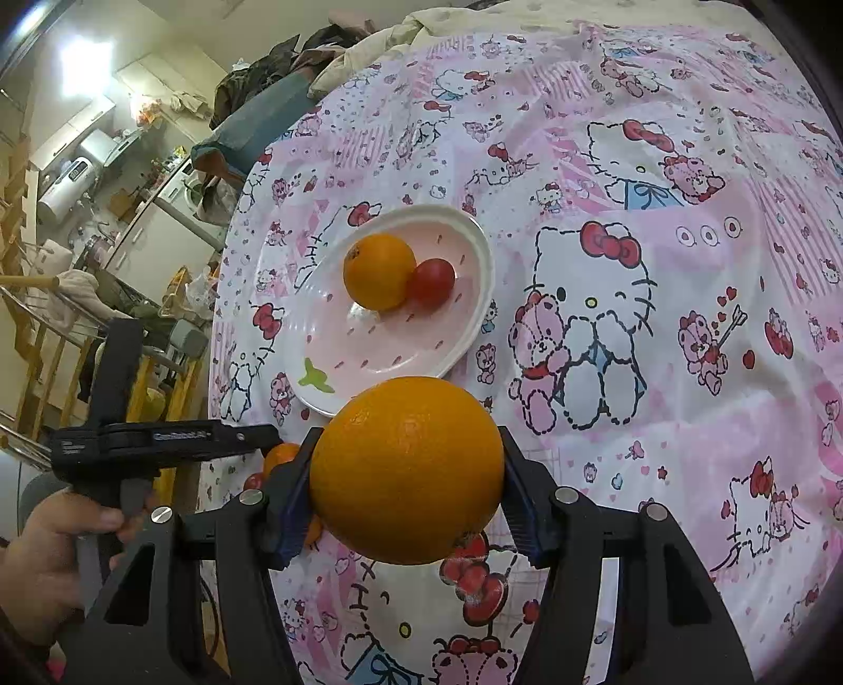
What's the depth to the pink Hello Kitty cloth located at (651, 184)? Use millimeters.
174 millimeters

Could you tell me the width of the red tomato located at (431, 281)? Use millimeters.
32 millimeters

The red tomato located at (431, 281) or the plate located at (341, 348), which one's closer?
The red tomato

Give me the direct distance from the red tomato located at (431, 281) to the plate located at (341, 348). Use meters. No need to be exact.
0.10 meters

